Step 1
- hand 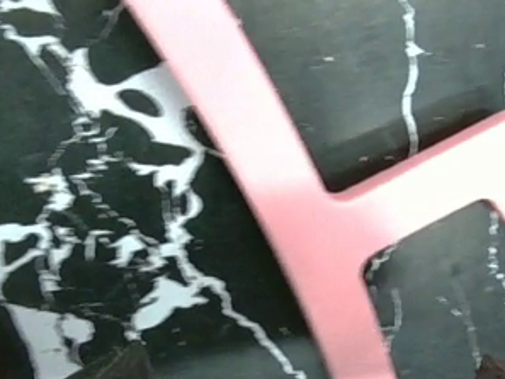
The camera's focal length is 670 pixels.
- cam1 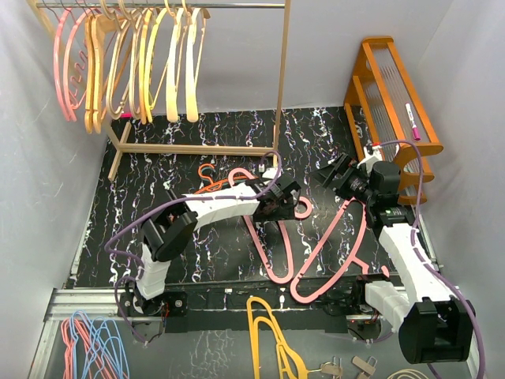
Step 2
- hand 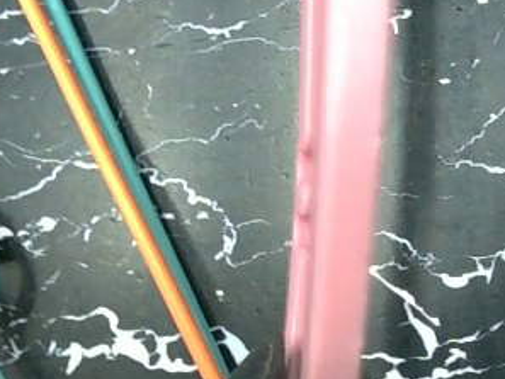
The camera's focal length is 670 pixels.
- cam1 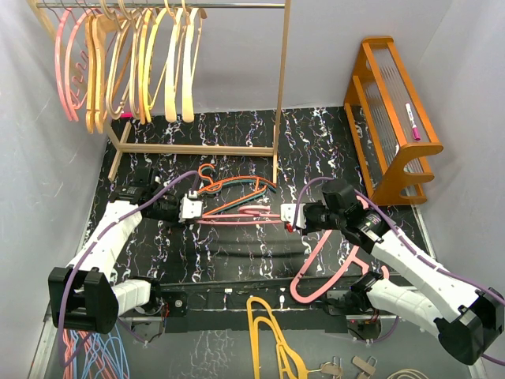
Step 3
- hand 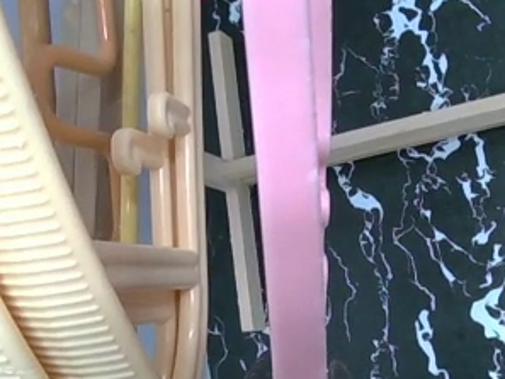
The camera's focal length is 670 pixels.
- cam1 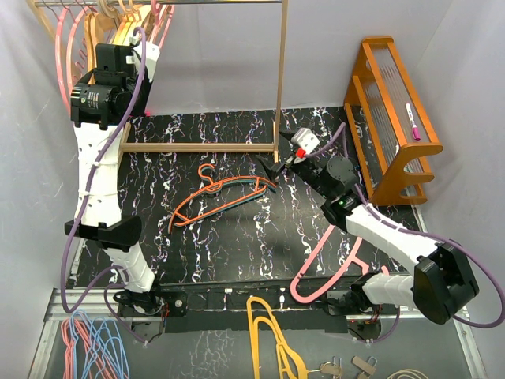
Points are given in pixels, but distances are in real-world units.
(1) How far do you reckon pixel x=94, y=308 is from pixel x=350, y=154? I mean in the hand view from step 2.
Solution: 22.6 centimeters.
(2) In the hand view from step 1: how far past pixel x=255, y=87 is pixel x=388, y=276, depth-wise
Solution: 3.6 centimeters.
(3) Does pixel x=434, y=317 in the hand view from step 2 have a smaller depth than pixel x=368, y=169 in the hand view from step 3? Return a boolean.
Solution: True
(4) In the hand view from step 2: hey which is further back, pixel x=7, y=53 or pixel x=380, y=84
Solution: Pixel x=7, y=53.
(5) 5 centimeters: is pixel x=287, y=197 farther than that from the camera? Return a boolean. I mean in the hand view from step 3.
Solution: True
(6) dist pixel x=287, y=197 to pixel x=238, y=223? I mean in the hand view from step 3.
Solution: 50.6 centimeters.
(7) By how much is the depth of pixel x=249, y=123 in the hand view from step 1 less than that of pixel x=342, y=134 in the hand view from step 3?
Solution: 38.9 centimeters.
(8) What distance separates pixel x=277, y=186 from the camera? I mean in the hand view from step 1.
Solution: 14.6 centimeters.
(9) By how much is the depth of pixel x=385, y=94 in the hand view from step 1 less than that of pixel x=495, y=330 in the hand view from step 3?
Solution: 32.7 centimeters.
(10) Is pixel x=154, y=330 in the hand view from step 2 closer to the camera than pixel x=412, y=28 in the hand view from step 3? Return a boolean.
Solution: True
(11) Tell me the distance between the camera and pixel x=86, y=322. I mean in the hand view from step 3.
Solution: 11.5 centimeters.
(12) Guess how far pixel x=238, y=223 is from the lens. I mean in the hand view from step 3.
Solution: 58.7 centimeters.
